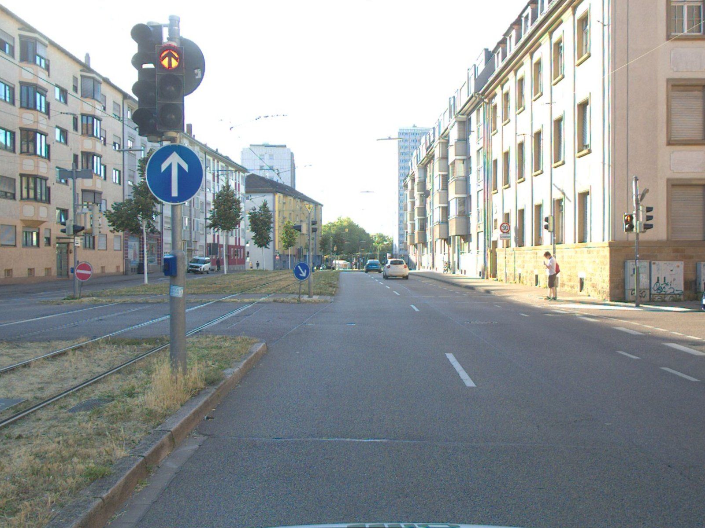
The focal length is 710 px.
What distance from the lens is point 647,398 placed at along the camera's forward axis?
7981 mm

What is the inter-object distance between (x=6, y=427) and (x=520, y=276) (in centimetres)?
3372

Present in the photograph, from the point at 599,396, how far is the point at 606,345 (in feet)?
16.1

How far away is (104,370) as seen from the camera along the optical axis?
9565 mm

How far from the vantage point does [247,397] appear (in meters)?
7.74

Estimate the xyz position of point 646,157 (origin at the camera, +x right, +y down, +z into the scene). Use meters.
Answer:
(10.40, -3.61, 24.97)

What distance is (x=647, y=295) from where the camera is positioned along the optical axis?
2459 centimetres

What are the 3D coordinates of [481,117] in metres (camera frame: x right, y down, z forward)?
(8.85, -9.63, 48.68)

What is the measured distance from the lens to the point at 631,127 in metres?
25.0

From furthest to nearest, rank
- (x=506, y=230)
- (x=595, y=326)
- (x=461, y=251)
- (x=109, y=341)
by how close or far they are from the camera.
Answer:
1. (x=461, y=251)
2. (x=506, y=230)
3. (x=595, y=326)
4. (x=109, y=341)

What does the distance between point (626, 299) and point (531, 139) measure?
12.8m

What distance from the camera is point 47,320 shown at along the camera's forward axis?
1715 centimetres

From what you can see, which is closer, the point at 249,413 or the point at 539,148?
the point at 249,413

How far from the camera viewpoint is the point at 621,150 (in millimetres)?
25029

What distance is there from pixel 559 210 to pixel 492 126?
1440 centimetres

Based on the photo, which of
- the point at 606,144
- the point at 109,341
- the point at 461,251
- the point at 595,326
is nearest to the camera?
the point at 109,341

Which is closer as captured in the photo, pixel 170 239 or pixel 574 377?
pixel 574 377

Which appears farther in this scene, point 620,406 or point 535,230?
point 535,230

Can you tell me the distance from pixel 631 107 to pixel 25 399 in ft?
75.2

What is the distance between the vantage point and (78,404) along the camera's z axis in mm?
7108

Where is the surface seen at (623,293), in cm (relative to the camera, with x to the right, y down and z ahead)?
(960, 98, 2499)

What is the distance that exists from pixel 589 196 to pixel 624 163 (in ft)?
8.40

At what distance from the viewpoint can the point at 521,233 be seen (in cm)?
3814
